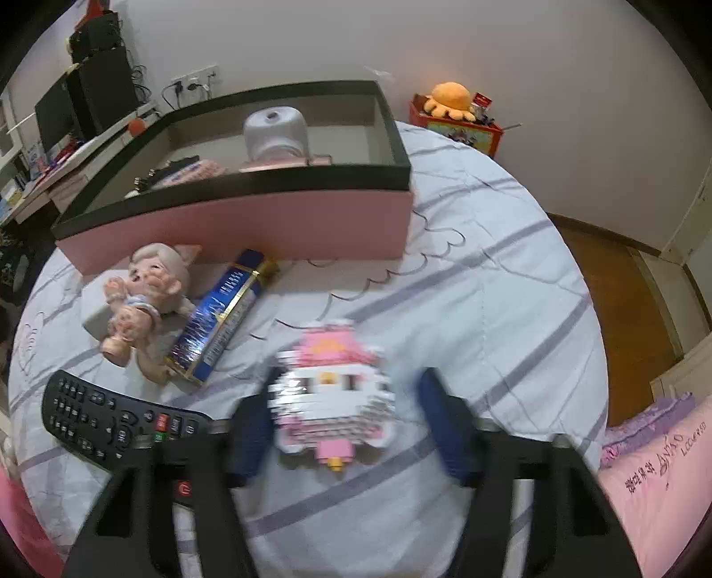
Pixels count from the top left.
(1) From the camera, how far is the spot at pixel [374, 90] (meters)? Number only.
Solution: 0.241
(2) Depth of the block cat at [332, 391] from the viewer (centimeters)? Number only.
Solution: 9.0
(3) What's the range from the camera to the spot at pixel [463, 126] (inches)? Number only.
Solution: 28.9
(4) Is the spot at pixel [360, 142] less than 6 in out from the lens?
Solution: no
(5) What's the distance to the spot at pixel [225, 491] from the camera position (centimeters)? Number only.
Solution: 5.1
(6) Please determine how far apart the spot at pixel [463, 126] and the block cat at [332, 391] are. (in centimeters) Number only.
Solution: 98.8
